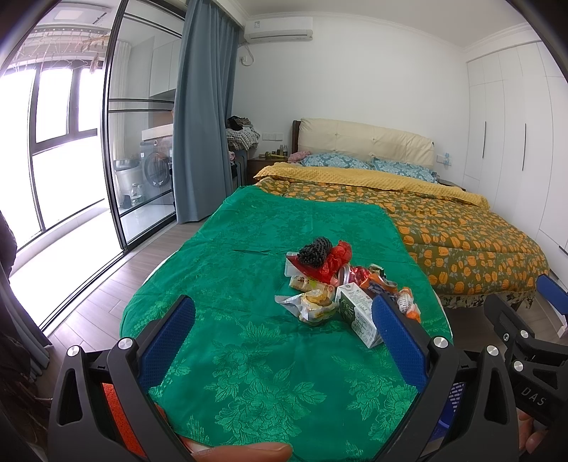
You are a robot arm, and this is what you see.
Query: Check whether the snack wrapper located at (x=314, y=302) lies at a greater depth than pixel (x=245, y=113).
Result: No.
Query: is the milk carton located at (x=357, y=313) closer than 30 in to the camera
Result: Yes.
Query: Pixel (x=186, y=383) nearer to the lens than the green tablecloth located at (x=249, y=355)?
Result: Yes.
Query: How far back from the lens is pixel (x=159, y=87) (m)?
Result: ~1.987 m.
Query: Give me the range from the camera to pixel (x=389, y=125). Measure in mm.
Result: ~2118 mm.
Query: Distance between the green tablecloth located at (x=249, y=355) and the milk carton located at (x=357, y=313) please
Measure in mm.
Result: ~181 mm.
